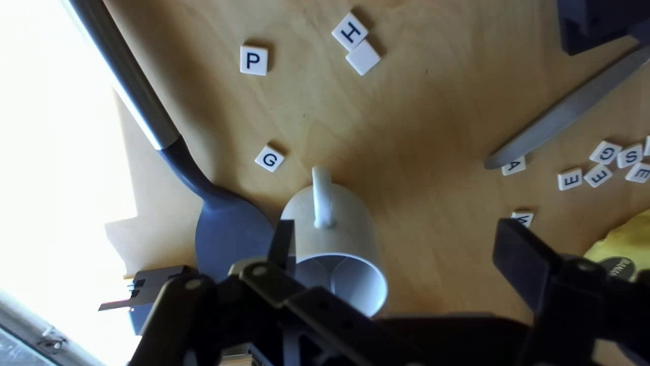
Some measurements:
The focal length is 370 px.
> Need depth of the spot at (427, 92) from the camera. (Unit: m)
Looks like 0.279 meters.
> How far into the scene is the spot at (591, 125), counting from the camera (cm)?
That's 30.0 centimeters.
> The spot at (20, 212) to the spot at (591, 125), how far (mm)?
Roughly 499 millimeters.
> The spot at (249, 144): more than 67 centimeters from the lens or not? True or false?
False
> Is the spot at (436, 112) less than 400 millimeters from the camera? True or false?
True
